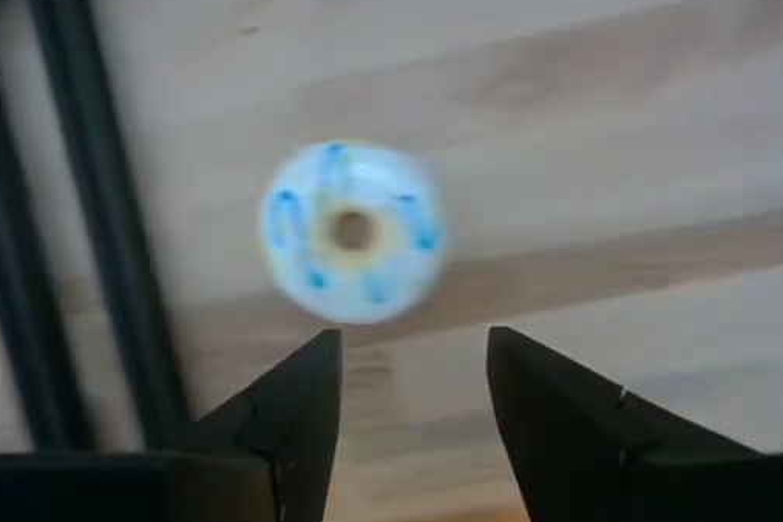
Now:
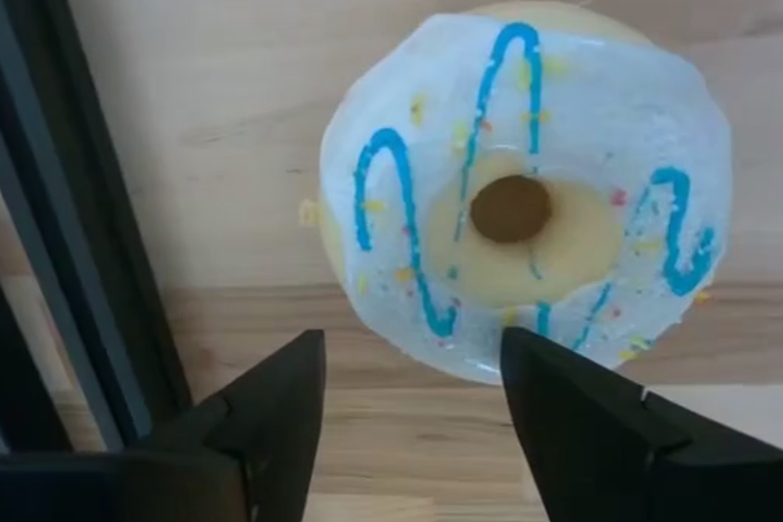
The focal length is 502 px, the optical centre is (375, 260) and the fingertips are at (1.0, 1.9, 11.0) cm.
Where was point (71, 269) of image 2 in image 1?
[129, 296]
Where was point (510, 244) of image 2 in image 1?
[353, 242]
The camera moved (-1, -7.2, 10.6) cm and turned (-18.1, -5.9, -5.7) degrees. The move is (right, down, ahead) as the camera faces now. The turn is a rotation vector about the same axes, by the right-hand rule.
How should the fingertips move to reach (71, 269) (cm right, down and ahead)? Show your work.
In image 1: (129, 296)
Lens distortion: small
Corrected for the turn = (129, 296) rotated by (18.1, 5.9, 5.7) degrees = (189, 115)
Parallax in y = 115 − 269 = -154 px
Pixels from centre = 115 − 260 = -145 px
Depth = (focal length × move down − pixels from centre × move ahead) / parallax = (502 × (-7.2) − (-145) × 10.6) / (-154) = (-3614.4 − (-1537)) / (-154) = -2077.4 / (-154) = 13.5 cm
Right of the camera = (x − centre x) × depth / focal length = (71 − 375) × 13.5 / 502 = -8.2 cm
Down from the camera = (y − centre y) × depth / focal length = (269 − 260) × 13.5 / 502 = 0.2 cm
Offset = (right, down, depth) − fingertips = (-8.2, 0.2, 13.5) − (1.0, 1.9, 11.0) = (-9.2, -1.7, 2.5) cm
If I closed now, would that point be between the fingertips? no
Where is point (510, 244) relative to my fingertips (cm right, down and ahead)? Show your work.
In image 1: (353, 242)
Lens distortion: small
Corrected for the turn = (353, 242) rotated by (18.1, 5.9, 5.7) degrees = (416, 76)
Parallax in y = 76 − 244 = -168 px
Pixels from centre = 76 − 260 = -184 px
Depth = (focal length × move down − pixels from centre × move ahead) / parallax = (502 × (-7.2) − (-184) × 10.6) / (-168) = (-3614.4 − (-1950.4)) / (-168) = -1664 / (-168) = 9.9 cm
Right of the camera = (x − centre x) × depth / focal length = (510 − 375) × 9.9 / 502 = 2.7 cm
Down from the camera = (y − centre y) × depth / focal length = (244 − 260) × 9.9 / 502 = -0.3 cm
Offset = (right, down, depth) − fingertips = (2.7, -0.3, 9.9) − (1.0, 1.9, 11.0) = (1.7, -2.2, -1.1) cm
If I closed now, would that point be between the fingertips? no
